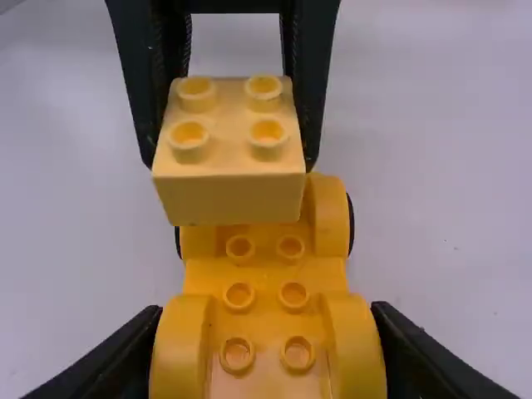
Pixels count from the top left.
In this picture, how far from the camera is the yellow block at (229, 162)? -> Roughly 7.2 centimetres from the viewpoint.
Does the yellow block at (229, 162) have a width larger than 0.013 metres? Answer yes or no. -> yes
